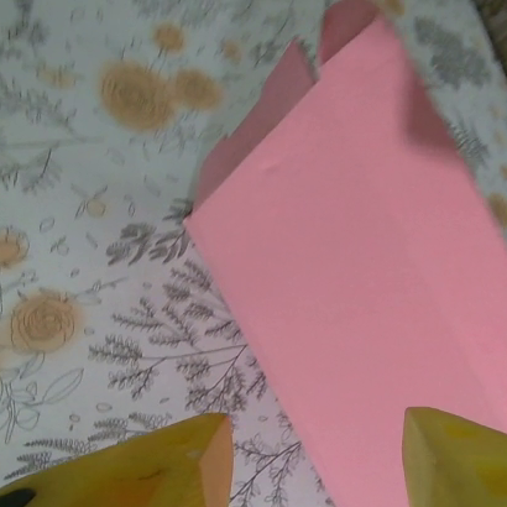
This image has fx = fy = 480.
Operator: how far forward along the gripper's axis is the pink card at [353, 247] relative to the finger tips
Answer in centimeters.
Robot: About 8.6 centimeters
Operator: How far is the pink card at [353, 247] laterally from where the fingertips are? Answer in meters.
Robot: Right by 0.013 meters
